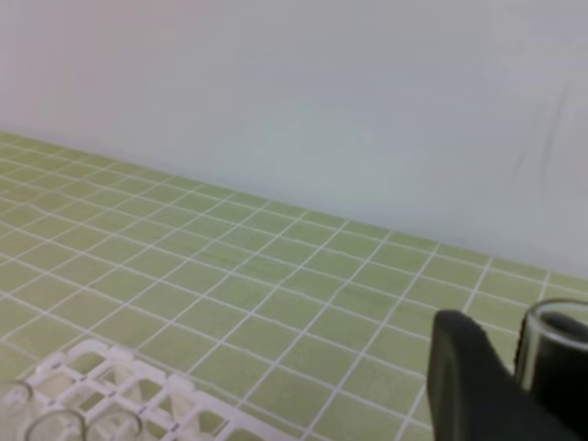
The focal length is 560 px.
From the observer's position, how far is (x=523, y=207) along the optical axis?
1.542 ft

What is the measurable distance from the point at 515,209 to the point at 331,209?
17.4 cm

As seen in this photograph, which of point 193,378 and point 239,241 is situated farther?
point 239,241

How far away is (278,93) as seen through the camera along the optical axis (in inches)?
21.38

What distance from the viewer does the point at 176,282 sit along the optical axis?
45.9cm

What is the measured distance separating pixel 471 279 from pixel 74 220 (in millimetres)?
378

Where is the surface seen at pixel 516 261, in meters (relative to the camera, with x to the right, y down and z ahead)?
(0.201, 0.022, 0.488)

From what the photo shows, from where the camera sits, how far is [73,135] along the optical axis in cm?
73.0

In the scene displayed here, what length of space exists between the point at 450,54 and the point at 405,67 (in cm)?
3.8

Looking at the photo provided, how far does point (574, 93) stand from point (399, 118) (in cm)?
13.7

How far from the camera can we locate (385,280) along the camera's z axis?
45.8cm

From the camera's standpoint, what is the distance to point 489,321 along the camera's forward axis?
16.17 inches

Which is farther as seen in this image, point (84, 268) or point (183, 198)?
point (183, 198)

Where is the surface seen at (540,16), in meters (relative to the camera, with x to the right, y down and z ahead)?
(0.184, -0.158, 0.404)

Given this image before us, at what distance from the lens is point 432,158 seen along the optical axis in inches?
19.38

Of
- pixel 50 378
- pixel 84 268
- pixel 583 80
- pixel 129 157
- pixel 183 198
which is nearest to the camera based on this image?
pixel 50 378

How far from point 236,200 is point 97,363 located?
10.42 inches

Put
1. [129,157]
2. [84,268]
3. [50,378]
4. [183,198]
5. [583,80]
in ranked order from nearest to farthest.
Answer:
[50,378], [583,80], [84,268], [183,198], [129,157]

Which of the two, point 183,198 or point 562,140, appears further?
point 183,198

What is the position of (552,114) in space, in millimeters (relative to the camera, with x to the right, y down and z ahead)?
(204, -93, 429)

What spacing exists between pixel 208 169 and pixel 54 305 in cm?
25.5

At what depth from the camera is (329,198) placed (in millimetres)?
565

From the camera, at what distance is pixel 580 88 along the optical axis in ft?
1.351
